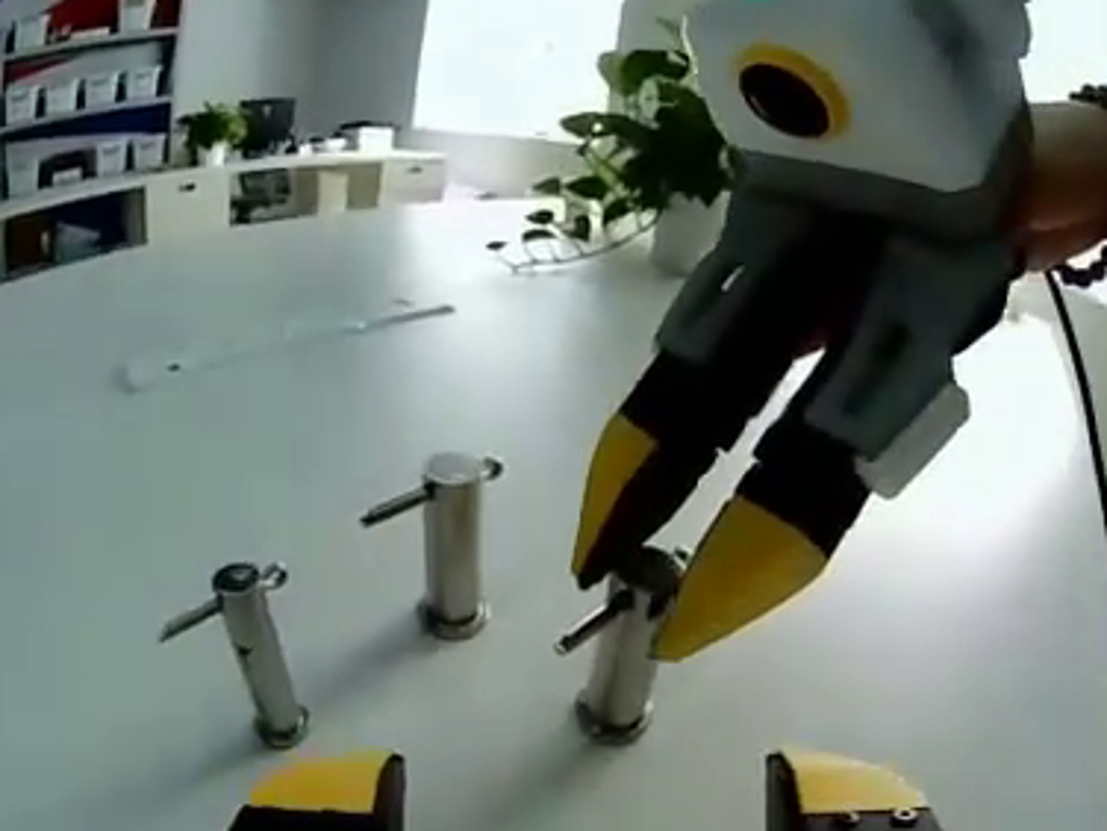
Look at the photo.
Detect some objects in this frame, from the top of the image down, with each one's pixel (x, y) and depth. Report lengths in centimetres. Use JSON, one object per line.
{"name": "green potted plant", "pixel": [210, 131], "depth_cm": 246.8}
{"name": "white storage bin", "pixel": [110, 157], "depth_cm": 334.3}
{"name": "green potted plant", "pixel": [658, 163], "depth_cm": 70.3}

